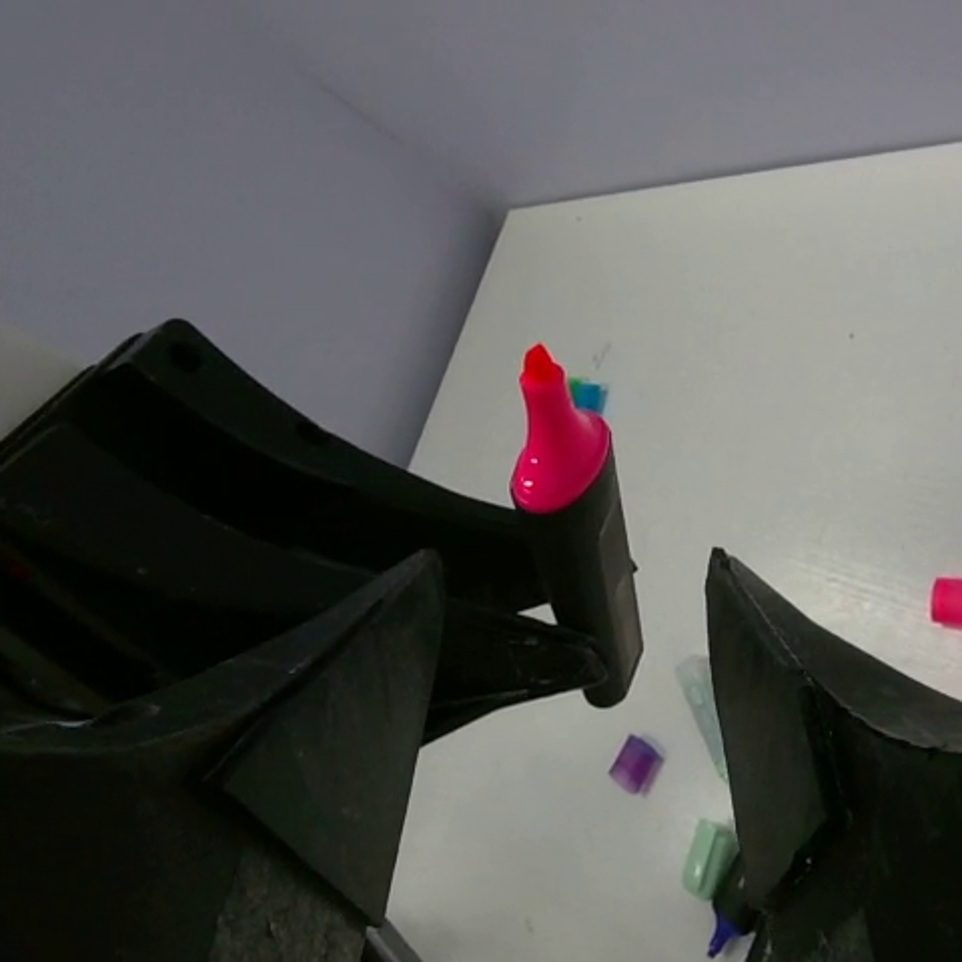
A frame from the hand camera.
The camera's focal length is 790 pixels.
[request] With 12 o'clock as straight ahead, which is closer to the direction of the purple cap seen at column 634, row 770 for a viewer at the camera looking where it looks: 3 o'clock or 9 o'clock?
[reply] 3 o'clock.
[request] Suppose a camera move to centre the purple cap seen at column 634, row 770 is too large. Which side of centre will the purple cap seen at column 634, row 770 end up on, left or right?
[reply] Left.
